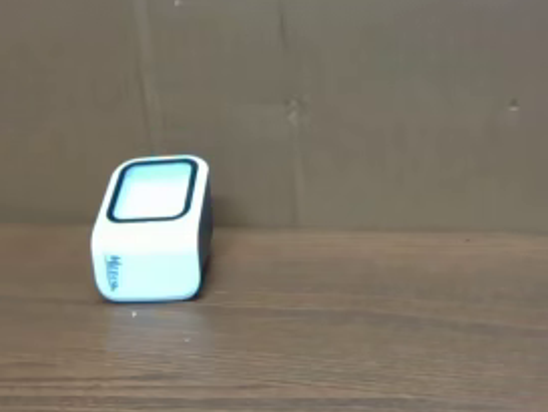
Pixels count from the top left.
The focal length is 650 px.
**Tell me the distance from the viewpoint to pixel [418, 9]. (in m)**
Around 0.560 metres.

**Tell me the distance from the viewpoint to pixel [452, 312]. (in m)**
Around 0.484 metres.

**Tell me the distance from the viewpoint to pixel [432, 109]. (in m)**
Around 0.586 metres.

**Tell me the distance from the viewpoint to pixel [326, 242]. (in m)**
Around 0.619 metres.

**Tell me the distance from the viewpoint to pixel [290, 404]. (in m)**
Around 0.396 metres.

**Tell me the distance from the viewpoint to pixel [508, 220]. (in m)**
Around 0.603 metres.

